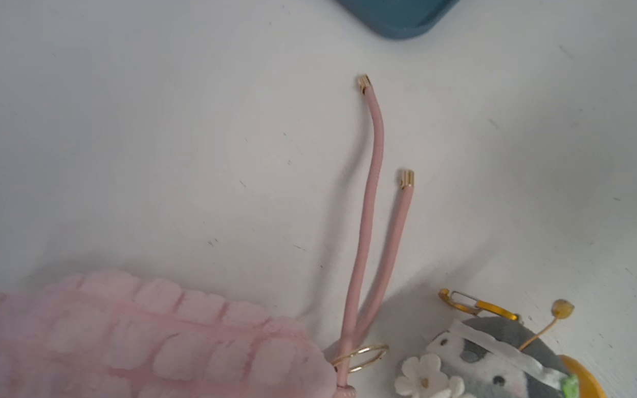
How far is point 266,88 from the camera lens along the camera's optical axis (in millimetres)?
271

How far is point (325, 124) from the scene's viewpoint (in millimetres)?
264

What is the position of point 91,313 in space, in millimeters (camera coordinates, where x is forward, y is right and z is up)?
(151, -109, -52)

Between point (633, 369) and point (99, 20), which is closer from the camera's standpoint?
point (633, 369)

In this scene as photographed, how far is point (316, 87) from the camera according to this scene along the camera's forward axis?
0.275 m

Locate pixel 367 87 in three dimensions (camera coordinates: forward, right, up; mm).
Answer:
(272, 35, 76)

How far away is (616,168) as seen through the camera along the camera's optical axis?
0.277 m

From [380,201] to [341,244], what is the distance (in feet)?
0.134

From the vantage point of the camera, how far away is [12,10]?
27.8 centimetres

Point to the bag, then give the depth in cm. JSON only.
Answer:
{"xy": [126, 374], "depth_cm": 14.2}

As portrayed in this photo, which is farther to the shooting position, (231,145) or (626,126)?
(626,126)

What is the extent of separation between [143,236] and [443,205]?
20.6cm

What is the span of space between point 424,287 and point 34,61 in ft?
1.088

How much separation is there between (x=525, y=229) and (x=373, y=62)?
0.159 m

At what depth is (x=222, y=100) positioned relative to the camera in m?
0.264

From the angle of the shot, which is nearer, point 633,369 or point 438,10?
point 633,369

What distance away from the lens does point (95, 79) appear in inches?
10.23

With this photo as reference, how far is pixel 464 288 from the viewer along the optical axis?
0.229 m
